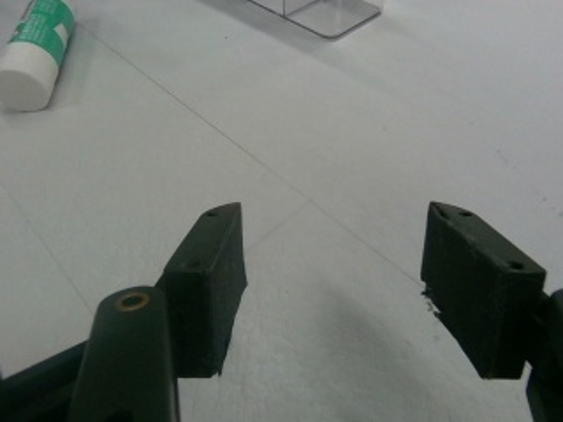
In the depth comparison of the glue stick at (36, 50) and the point at (512, 301), the closer one is the point at (512, 301).
In camera coordinates, the point at (175, 102) has a depth of 21.2 centimetres.
The distance from the point at (175, 102) to the glue stick at (36, 50) is 7.6 centimetres.
Measured from the camera, the point at (229, 99) is 21.2 centimetres away.
In the depth comparison of the point at (356, 373) and the point at (55, 370), the closer one is the point at (55, 370).
Looking at the point at (187, 278) and the point at (280, 387), the one further back is the point at (280, 387).
Taking depth into account, the point at (356, 373) and the point at (512, 301) are 7.0 centimetres apart.
